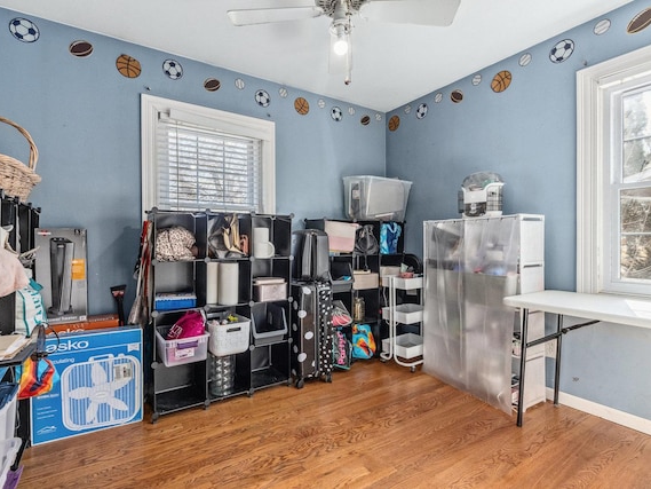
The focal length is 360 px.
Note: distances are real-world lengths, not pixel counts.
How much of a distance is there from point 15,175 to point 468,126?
10.4 ft

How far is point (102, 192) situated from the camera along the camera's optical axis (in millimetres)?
2499

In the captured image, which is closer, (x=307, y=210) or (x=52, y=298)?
(x=52, y=298)

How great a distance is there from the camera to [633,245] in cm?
237

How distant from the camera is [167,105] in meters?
2.72

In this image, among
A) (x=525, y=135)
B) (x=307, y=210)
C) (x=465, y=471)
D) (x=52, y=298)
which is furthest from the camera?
(x=307, y=210)

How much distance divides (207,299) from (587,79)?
116 inches

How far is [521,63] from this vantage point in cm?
282

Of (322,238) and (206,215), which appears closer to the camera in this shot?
(206,215)

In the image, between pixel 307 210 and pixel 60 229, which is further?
pixel 307 210

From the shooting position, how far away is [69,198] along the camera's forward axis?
2.38 m

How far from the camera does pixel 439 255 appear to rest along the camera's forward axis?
302cm

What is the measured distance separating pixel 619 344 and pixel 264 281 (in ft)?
7.79

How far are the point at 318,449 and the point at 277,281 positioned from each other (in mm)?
1216

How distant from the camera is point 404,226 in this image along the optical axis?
3.75 m

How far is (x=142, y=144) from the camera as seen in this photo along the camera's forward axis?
2.63 metres

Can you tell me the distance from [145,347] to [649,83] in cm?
366

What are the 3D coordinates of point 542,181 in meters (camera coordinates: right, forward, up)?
(1.59, 2.70, 0.46)

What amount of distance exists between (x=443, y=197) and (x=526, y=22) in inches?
57.3

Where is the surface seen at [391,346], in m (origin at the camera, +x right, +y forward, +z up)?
(0.59, 3.29, -0.92)

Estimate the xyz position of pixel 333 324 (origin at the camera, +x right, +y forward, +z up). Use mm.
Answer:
(65, 3059, -673)

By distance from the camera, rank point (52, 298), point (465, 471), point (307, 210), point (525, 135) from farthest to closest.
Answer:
point (307, 210) → point (525, 135) → point (52, 298) → point (465, 471)

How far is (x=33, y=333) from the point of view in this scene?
1.51m
